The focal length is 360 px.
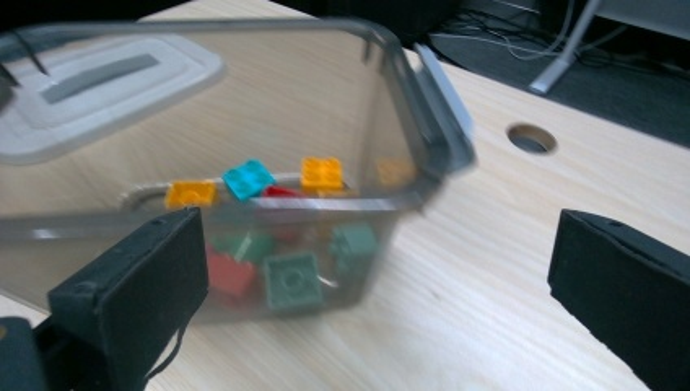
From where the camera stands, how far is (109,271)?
5.8cm

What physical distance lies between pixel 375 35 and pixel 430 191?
0.137 metres

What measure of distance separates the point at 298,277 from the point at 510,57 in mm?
1957

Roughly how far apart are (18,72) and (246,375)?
0.223 m

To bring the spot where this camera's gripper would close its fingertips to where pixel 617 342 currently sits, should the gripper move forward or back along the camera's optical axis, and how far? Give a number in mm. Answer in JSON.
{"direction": "back", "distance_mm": 44}

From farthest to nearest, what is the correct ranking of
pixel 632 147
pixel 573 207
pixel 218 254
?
pixel 632 147
pixel 573 207
pixel 218 254

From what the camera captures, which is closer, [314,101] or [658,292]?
[658,292]

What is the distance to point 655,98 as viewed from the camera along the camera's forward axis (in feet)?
5.179

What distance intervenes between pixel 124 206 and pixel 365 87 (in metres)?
0.215

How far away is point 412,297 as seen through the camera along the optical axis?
24.4 centimetres

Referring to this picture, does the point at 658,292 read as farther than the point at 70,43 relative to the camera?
No

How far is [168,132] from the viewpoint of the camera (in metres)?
0.274

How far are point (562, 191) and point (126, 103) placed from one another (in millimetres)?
362

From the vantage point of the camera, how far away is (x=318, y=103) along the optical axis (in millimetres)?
268

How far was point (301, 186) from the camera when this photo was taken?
0.278 metres

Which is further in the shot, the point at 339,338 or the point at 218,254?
the point at 339,338

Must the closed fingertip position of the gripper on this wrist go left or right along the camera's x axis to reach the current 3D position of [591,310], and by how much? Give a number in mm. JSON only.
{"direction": "right", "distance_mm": 43}

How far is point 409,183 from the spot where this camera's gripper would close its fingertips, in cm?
3.0

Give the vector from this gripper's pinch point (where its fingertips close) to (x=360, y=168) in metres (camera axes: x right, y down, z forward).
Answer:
(0.004, -0.028, 0.174)

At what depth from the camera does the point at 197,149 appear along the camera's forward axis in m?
0.286

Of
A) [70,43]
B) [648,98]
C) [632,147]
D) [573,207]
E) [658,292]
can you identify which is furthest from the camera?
[648,98]

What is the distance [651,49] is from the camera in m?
1.748

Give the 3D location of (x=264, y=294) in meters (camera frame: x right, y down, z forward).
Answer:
(-0.045, 0.056, 0.198)

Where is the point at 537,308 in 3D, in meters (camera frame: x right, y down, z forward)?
(0.132, 0.078, 0.241)

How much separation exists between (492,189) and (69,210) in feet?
1.108

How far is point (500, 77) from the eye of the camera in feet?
5.421

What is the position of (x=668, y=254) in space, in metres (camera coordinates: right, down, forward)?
(0.058, 0.011, 0.063)
